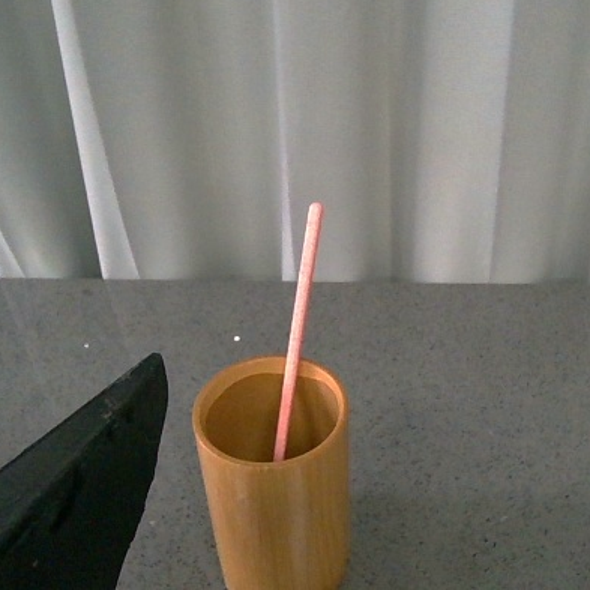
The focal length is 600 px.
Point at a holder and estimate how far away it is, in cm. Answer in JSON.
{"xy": [273, 478], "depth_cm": 28.1}
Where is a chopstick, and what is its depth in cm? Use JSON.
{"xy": [299, 322], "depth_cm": 33.6}
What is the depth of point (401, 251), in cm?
65.9
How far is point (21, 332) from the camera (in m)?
0.580
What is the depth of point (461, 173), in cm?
57.8
